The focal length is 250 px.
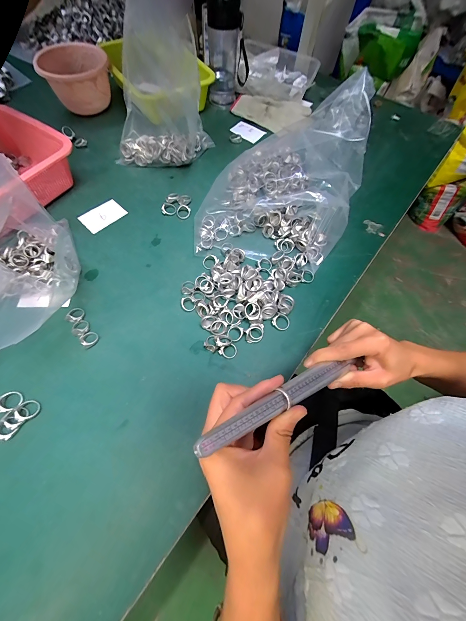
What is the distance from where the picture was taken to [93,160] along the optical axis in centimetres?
55.1

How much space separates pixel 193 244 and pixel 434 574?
1.471ft

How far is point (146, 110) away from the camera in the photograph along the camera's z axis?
474mm

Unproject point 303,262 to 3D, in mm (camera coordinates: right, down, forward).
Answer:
(120, -81, 432)

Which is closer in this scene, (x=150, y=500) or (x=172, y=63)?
(x=150, y=500)

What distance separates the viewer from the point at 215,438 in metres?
0.158

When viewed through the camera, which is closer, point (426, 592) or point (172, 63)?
point (426, 592)

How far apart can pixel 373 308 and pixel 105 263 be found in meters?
1.254

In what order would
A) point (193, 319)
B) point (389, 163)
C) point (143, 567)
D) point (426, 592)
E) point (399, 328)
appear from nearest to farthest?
point (426, 592)
point (143, 567)
point (193, 319)
point (389, 163)
point (399, 328)

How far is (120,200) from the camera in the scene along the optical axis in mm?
499

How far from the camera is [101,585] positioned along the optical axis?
10.11 inches

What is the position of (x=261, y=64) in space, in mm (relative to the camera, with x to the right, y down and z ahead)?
(76, -664, 688)

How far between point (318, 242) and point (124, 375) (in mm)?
382

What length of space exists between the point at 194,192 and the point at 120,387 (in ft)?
1.284

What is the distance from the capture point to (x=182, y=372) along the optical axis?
0.351 meters

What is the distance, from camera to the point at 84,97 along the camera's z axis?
1.900 ft

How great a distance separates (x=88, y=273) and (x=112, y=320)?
0.103m

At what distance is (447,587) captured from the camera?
15.3 centimetres

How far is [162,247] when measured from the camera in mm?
451

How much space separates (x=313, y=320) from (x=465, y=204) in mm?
1646

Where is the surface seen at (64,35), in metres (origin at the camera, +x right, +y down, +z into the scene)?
(-0.501, -0.819, 0.759)

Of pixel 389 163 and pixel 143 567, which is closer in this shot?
pixel 143 567

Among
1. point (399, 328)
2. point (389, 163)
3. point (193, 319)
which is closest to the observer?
point (193, 319)
